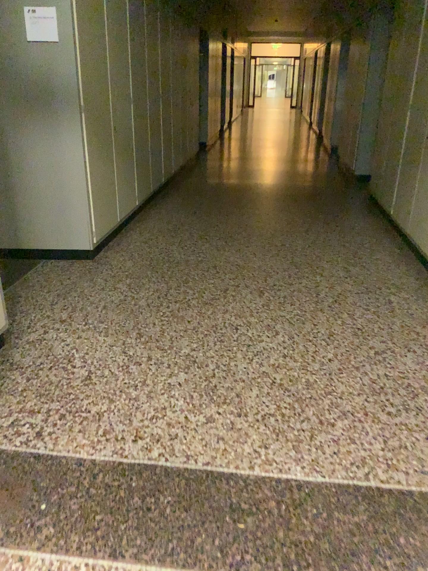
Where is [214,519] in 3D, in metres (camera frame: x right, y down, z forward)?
(0.00, 0.81, 1.60)

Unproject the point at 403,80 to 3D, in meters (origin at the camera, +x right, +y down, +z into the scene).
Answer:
(1.79, -1.87, 4.45)

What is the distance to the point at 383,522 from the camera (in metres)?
1.60

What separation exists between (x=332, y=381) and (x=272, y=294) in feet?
3.36

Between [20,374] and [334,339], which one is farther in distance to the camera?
[334,339]

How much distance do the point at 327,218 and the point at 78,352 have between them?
329 cm

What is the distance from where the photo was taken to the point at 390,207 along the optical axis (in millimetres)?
4691

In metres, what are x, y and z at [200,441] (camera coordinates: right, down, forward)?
(-0.05, 0.67, 1.95)

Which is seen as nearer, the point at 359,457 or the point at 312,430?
the point at 359,457

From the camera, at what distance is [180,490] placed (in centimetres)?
171

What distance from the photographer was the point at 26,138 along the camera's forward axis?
11.3 feet

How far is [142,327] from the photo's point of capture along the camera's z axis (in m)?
2.81

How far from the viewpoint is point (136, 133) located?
4.73 metres

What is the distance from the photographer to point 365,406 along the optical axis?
7.11ft

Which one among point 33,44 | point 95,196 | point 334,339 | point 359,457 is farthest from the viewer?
point 95,196

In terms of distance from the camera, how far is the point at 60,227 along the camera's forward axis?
372cm

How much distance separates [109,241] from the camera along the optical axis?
14.0ft

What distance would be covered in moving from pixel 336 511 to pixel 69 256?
9.42ft

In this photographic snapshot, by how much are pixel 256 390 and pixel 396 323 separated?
1131 mm

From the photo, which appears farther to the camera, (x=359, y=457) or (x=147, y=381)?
(x=147, y=381)

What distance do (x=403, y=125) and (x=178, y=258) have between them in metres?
2.44

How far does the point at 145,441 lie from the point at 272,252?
245cm

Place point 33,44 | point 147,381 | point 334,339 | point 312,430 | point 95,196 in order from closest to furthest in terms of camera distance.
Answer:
1. point 312,430
2. point 147,381
3. point 334,339
4. point 33,44
5. point 95,196
